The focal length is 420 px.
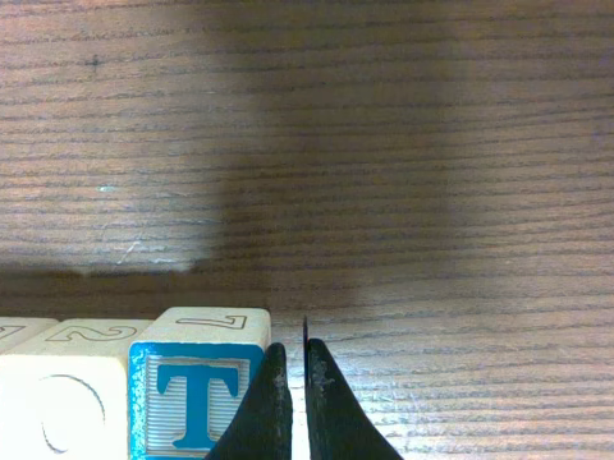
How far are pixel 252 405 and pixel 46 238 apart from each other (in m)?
0.085

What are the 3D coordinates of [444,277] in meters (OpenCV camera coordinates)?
(0.039, 0.014, 0.121)

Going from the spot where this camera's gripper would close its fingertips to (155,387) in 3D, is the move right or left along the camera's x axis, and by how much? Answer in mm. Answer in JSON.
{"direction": "left", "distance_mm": 27}

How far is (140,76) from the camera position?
0.374 feet

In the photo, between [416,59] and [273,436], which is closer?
[273,436]

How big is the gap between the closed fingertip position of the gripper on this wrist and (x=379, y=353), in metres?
0.037

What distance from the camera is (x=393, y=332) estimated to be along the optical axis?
0.122m

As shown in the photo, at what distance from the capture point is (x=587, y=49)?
0.120 metres

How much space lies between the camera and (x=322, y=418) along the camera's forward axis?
0.213 ft

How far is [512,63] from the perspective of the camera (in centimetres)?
11.9

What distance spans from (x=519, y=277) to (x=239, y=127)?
9.1cm

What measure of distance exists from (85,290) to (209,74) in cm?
7.1

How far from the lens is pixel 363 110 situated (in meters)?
0.118

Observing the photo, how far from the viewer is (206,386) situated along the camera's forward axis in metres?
0.085

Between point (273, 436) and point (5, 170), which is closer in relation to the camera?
point (273, 436)

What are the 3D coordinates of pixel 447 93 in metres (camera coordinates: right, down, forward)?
(0.039, -0.038, 0.119)

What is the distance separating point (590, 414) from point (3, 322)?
0.558ft

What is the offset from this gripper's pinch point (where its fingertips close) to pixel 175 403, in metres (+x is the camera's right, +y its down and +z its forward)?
(-0.022, 0.001, -0.010)

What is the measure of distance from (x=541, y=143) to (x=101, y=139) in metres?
0.125

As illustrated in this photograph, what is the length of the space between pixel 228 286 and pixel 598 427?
117 millimetres

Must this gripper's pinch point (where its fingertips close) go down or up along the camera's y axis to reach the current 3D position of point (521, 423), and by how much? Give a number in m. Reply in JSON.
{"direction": "down", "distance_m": 0.023}

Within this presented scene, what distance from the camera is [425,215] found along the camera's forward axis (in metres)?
0.120

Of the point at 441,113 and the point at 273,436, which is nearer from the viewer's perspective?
the point at 273,436

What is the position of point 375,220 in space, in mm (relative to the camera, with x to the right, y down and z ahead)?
(19, -3, 120)

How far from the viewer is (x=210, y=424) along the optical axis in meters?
0.085
